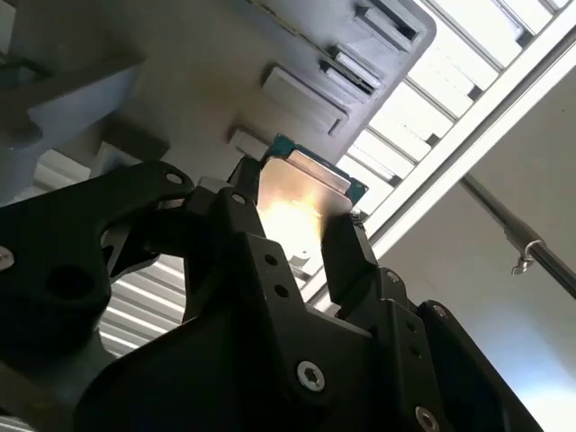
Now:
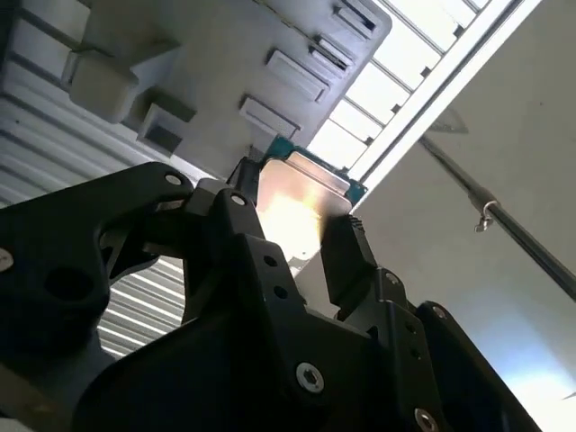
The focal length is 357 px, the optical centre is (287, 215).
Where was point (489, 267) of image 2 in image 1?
[500, 281]
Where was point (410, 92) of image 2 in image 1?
[454, 120]
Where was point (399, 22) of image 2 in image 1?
[445, 27]
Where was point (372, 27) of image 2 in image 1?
[409, 34]
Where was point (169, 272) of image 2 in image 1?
[145, 332]
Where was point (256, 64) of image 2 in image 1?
[249, 85]
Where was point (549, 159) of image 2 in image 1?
[568, 169]
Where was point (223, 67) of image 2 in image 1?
[204, 88]
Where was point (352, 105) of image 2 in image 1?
[377, 137]
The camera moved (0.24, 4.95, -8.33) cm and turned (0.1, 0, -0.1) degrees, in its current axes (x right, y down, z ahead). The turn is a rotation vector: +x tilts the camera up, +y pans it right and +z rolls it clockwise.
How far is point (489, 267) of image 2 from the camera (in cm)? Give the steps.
In image 1: (500, 281)
Lens distortion: small
With the camera's turn undone = (500, 281) rotated by (-0.1, 0, 0.1) degrees = (500, 282)
Parallax in y = 282 - 267 = 15 px
Pixels from centre = 282 - 215 = 67 px
Depth = (focal length * move down - pixels from centre * move ahead) / parallax = (357 * 4.95 - 67 * (-8.33)) / 15 = (1767.15 - (-558.11)) / 15 = 2325.26 / 15 = 155.0 cm
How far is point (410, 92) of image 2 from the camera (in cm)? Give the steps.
In image 1: (454, 120)
Lens distortion: small
With the camera's turn undone = (454, 120) rotated by (-0.1, 0, 0.1) degrees = (454, 121)
Parallax in x = 454 - 410 = 44 px
Pixels from centre = 454 - 287 = 167 px
Depth = (focal length * move right - pixels from centre * move ahead) / parallax = (357 * 0.24 - 167 * (-8.33)) / 44 = (85.68 - (-1391.11)) / 44 = 1476.79 / 44 = 33.6 cm
